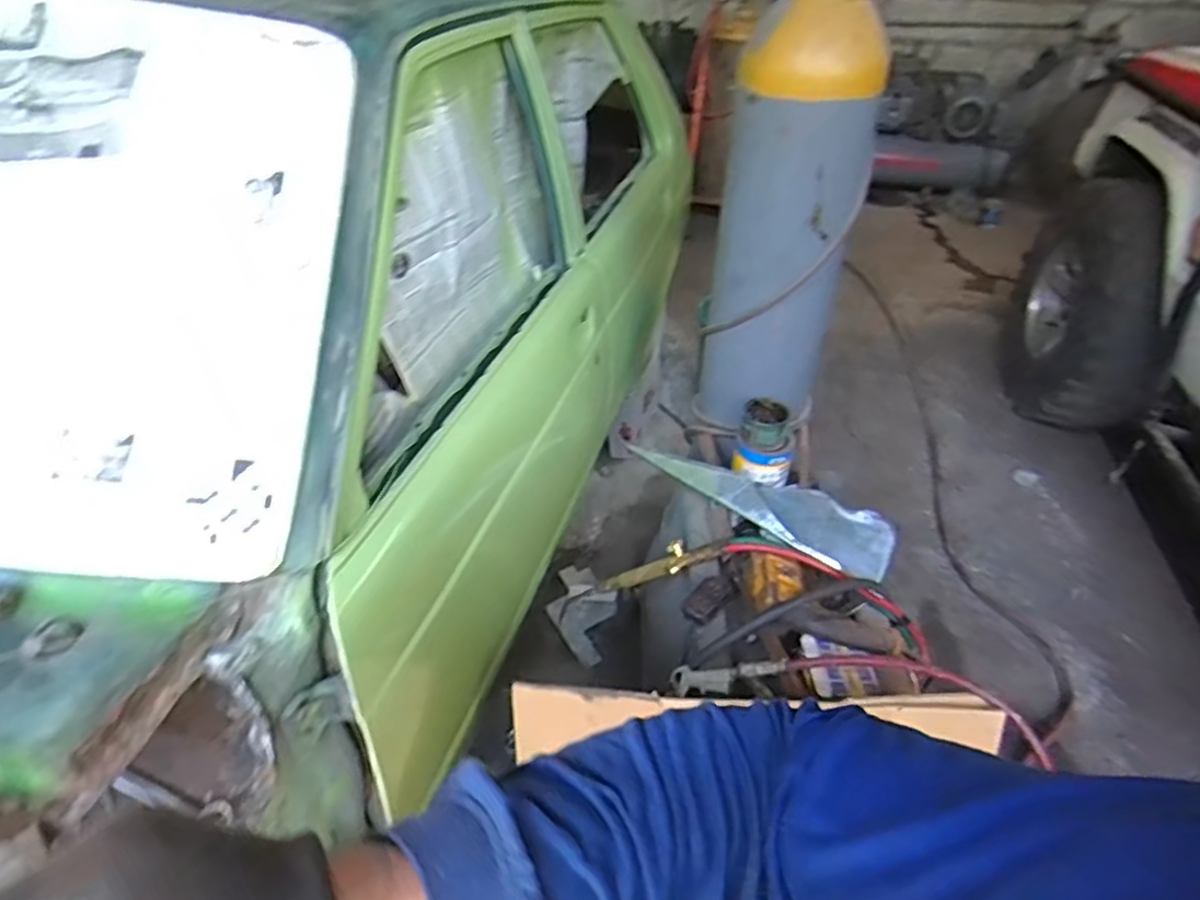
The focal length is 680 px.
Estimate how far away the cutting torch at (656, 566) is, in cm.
122.7
